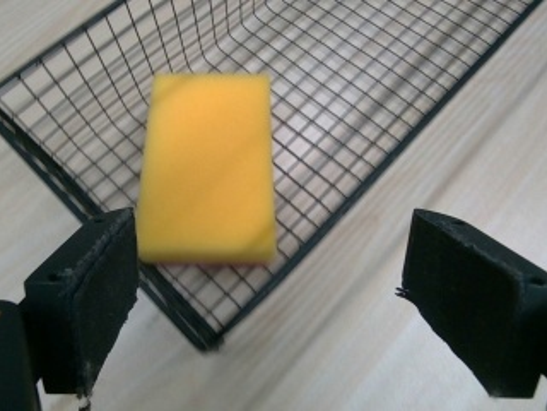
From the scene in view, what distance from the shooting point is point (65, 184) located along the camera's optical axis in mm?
211

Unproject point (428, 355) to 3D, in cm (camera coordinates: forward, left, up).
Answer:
(19.9, -7.9, -7.7)

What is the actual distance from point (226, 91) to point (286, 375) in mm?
155

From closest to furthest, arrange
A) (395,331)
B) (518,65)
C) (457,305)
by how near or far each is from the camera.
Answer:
(457,305)
(395,331)
(518,65)

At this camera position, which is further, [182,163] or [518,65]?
[518,65]

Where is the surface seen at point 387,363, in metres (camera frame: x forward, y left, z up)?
(0.196, -0.058, -0.081)

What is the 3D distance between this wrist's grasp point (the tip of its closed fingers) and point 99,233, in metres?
0.053

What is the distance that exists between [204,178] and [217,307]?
0.229 feet

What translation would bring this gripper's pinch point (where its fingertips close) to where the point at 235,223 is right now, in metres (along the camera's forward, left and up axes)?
(0.066, 0.018, -0.002)

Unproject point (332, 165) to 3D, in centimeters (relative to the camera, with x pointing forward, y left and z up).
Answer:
(23.3, -3.6, 2.5)

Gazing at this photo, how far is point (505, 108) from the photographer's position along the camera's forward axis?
254 mm

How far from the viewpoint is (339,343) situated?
0.198 metres

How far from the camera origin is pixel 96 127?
23.2 cm

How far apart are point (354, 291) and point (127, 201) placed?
0.142 meters

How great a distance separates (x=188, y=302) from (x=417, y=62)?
21.9 centimetres

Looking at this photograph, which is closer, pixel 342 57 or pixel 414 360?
pixel 414 360

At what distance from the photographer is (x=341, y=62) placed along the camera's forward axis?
0.853 ft

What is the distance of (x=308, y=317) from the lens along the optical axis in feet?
0.659

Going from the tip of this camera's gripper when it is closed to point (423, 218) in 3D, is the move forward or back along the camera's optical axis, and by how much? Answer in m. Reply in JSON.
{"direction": "back", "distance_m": 0.022}

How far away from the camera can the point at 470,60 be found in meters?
0.266

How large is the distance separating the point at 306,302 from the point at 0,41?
283 millimetres

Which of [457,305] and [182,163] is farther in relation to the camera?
[182,163]

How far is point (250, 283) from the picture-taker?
204 mm

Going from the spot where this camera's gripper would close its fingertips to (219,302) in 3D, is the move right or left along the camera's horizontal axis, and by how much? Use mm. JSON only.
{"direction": "left", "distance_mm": 29}

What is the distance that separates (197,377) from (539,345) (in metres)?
0.159

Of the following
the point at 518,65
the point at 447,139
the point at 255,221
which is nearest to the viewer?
the point at 255,221

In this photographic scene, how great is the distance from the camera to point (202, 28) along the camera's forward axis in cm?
26.5
